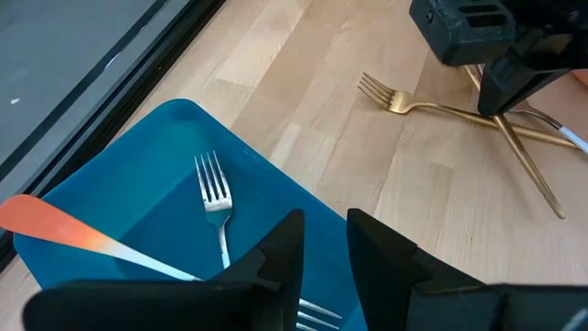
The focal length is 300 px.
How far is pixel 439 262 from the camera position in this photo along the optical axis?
6.6 centimetres

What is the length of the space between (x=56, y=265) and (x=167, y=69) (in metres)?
0.217

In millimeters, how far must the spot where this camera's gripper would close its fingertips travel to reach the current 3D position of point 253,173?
104

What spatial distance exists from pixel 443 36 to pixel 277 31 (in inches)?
8.52

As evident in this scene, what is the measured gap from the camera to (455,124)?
0.252m

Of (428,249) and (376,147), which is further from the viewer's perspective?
(376,147)

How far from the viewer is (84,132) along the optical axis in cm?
26.5

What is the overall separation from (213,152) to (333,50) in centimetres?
16.6

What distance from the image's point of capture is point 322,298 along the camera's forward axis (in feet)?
0.649

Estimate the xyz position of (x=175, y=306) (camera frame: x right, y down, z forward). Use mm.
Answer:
(-14, 16, 35)

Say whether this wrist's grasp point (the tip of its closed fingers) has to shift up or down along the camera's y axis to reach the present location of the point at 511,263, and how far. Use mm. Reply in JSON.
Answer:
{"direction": "down", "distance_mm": 44}

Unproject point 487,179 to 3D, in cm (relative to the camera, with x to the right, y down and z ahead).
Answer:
(14.6, 0.9, 22.6)

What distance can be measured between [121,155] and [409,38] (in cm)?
28.6

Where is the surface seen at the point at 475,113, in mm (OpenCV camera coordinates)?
(152, -47, 250)

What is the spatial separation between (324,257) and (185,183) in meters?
0.128

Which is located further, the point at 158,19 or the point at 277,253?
the point at 158,19

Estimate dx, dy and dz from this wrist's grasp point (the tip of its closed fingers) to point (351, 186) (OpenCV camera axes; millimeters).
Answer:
(33, -5, 124)

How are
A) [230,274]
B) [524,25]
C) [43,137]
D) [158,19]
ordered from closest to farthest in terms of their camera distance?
1. [230,274]
2. [524,25]
3. [43,137]
4. [158,19]

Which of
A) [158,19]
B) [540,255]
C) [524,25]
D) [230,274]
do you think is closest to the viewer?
[230,274]

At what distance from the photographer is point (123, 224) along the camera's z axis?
224 mm

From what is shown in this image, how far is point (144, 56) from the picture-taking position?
0.303 m

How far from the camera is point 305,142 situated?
0.839 ft

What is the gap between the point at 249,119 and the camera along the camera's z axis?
0.897 ft

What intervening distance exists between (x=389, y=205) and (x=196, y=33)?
27.9cm

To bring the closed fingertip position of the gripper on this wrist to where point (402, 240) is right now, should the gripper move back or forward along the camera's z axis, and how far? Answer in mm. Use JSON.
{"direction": "back", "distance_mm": 32}

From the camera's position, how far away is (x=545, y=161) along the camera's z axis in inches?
9.01

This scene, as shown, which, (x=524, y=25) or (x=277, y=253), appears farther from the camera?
(x=524, y=25)
